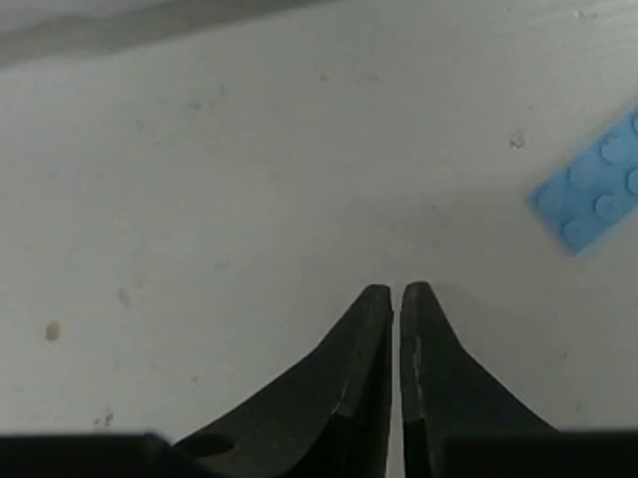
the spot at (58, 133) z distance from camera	195 mm
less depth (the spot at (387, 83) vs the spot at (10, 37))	the spot at (387, 83)
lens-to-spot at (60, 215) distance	199 mm
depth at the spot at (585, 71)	143 mm
